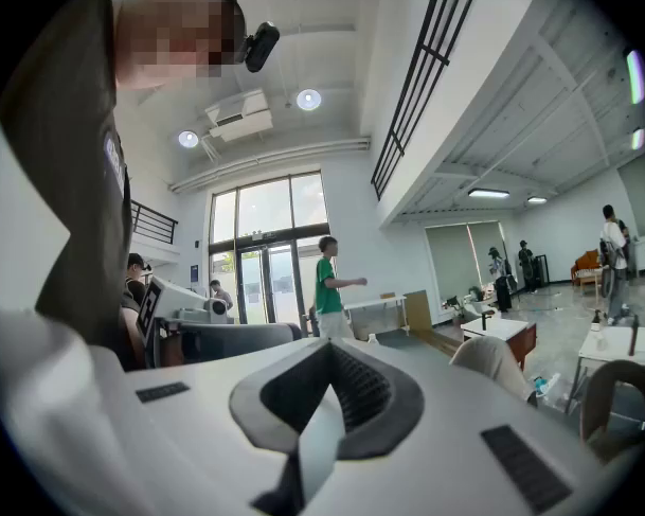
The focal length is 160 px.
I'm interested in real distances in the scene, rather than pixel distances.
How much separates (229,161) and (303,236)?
3136 mm

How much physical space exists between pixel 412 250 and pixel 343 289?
1955 millimetres

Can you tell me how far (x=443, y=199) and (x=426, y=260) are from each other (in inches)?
59.53

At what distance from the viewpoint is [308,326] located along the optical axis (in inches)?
139.95

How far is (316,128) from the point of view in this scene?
3.838 m

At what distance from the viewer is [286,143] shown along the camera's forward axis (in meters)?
3.792

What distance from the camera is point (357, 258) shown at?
11.854 feet

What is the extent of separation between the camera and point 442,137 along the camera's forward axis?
1.159 metres

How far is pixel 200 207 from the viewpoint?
4097 millimetres

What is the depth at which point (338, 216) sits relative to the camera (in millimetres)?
3809

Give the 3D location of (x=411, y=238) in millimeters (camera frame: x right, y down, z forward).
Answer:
(2214, -479, 3641)

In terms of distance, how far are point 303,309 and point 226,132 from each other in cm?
483.8

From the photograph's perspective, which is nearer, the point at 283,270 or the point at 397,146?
the point at 397,146

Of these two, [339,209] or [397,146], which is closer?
[397,146]

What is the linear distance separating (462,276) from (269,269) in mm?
5210

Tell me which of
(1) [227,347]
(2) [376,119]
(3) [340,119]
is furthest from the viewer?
(3) [340,119]

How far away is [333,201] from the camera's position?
3882 mm

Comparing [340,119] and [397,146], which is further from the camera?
[340,119]

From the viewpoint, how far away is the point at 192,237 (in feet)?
12.866

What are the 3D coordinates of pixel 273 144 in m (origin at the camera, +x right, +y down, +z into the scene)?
(-1.376, -3.147, 3.815)

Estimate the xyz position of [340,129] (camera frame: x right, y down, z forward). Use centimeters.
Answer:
(47.9, -363.5, 379.2)

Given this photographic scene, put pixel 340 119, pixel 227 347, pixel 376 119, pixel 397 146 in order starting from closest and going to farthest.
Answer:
pixel 227 347, pixel 397 146, pixel 376 119, pixel 340 119

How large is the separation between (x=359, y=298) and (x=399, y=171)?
2.641m
